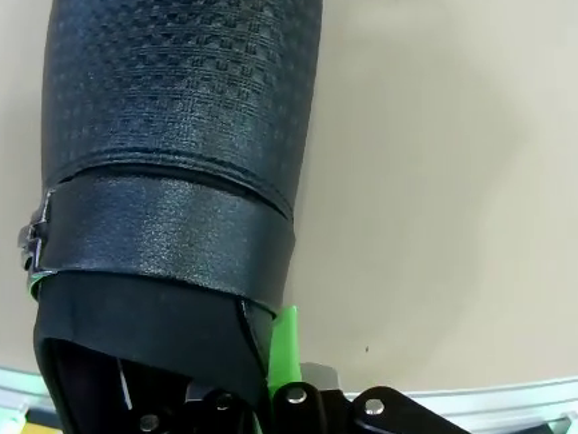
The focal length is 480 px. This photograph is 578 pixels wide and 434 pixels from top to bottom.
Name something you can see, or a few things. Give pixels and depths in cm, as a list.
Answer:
- small metal buckle (35, 238): 10.4 cm
- black leather slip-on shoe (184, 76): 10.4 cm

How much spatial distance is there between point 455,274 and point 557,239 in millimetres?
53

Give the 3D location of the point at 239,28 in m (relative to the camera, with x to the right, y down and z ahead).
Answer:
(-0.011, -0.044, 0.107)

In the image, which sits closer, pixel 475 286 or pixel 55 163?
pixel 55 163

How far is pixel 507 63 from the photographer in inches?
6.65

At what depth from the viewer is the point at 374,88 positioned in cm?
17.3

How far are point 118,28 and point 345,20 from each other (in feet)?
0.283

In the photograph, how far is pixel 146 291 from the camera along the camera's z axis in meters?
0.095

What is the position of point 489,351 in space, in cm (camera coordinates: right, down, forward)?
(10.3, 6.9, 22.9)

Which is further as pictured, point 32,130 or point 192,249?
point 32,130

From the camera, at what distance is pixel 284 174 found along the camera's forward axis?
11.6 centimetres

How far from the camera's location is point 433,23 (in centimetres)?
16.3

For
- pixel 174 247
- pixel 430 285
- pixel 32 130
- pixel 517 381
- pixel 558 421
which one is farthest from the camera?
pixel 558 421

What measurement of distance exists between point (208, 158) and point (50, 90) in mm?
53

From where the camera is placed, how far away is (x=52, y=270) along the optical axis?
0.099 m

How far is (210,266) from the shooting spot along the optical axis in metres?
0.099

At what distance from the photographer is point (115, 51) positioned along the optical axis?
4.19 inches

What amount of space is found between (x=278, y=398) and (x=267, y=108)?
0.067 m
